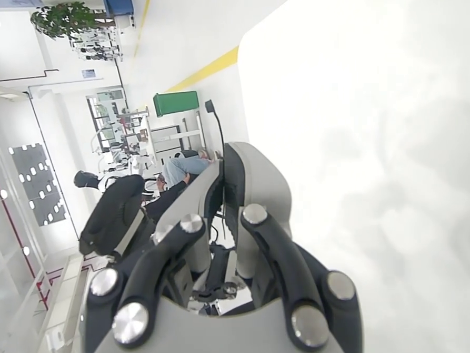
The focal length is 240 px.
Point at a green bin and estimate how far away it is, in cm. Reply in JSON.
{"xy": [170, 103], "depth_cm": 246.4}
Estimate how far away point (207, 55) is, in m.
2.175
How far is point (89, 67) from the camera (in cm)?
568.6
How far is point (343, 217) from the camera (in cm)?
31.1
